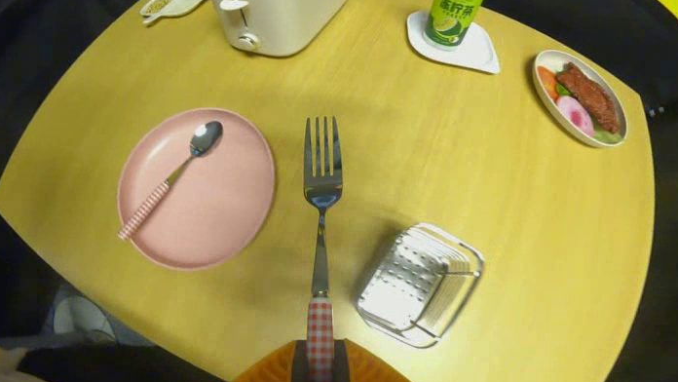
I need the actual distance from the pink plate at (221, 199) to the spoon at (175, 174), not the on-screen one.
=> 70 mm.
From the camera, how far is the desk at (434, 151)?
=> 368 mm.
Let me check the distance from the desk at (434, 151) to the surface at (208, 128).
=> 277 mm.
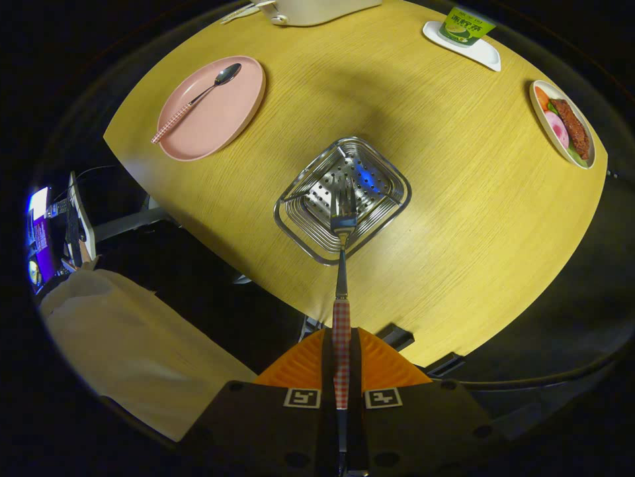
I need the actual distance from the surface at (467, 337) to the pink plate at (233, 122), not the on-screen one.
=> 532 mm.
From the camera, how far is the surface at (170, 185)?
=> 299 mm.
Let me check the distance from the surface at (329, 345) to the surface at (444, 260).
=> 207 mm.
